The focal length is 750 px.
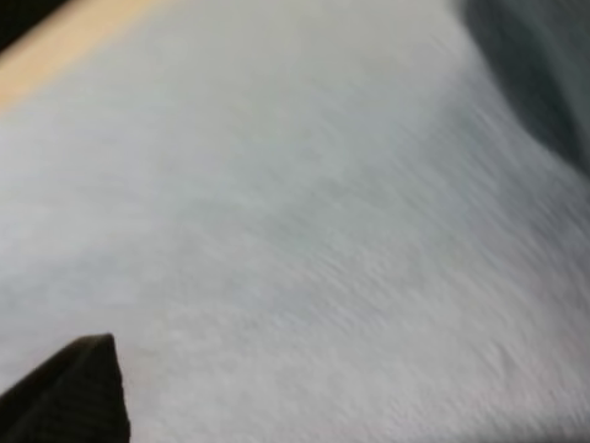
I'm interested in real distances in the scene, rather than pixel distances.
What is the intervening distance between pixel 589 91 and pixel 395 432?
0.15 m

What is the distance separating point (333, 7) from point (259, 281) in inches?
5.08

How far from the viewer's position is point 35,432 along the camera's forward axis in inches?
3.25

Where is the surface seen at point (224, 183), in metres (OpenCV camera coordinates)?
(-0.035, -0.019, 0.371)

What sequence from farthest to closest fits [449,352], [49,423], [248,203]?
[248,203] > [449,352] > [49,423]

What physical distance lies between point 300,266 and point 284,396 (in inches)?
2.19

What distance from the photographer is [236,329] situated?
344mm

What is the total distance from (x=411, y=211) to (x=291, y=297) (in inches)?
2.69

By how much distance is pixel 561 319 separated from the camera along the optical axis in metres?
0.25

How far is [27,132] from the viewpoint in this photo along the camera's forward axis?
51.8cm

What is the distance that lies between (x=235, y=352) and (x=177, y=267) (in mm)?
62

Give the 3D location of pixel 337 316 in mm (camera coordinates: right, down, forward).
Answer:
(17, 39, 307)

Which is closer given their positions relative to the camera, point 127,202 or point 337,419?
point 337,419

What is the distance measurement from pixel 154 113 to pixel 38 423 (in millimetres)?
352

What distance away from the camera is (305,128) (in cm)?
34.1

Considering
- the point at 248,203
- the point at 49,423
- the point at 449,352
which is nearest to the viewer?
the point at 49,423

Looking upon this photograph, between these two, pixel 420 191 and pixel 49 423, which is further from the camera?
pixel 420 191

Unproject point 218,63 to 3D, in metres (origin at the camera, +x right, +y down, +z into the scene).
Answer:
(-0.040, -0.082, 0.392)

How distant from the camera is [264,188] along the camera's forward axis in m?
0.35

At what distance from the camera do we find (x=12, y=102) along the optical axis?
54.6cm

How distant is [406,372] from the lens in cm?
28.1

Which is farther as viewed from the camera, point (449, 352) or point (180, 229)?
point (180, 229)

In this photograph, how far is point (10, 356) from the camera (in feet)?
1.53
